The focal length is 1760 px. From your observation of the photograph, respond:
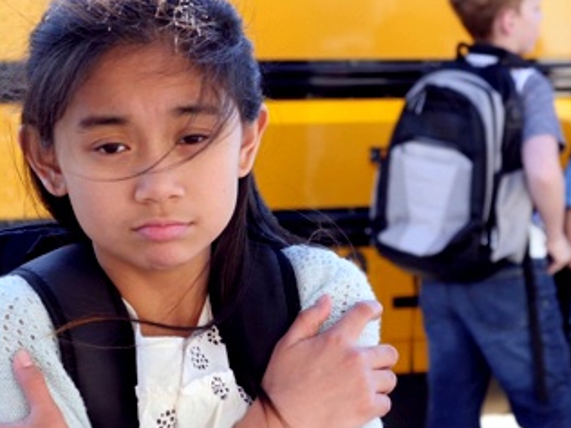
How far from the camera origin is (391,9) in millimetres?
4165

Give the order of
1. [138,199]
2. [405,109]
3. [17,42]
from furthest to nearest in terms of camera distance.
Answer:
1. [405,109]
2. [17,42]
3. [138,199]

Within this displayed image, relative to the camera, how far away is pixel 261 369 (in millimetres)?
1493

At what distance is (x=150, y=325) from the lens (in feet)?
4.92

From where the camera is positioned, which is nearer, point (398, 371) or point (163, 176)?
point (163, 176)

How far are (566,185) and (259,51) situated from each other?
0.77m

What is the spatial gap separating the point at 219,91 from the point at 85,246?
0.18 m

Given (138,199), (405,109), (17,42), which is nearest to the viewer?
(138,199)

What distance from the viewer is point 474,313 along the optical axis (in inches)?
151

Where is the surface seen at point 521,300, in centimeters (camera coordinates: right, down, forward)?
(51, 19, 379)

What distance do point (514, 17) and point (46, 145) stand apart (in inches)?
97.0

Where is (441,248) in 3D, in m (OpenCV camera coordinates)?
(0.33, 0.07, 3.75)

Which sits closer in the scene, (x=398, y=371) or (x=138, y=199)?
(x=138, y=199)

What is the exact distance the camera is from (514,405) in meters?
3.88

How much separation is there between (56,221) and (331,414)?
0.36 meters

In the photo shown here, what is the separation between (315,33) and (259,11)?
152 mm

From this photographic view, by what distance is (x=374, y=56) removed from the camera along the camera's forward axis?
13.6 feet

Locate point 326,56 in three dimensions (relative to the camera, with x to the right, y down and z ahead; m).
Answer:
(0.09, -0.37, 4.10)

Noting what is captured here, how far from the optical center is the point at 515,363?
3806 mm

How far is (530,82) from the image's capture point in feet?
12.5

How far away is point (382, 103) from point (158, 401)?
2735 millimetres

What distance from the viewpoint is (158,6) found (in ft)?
4.90

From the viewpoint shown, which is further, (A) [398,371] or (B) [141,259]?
(A) [398,371]
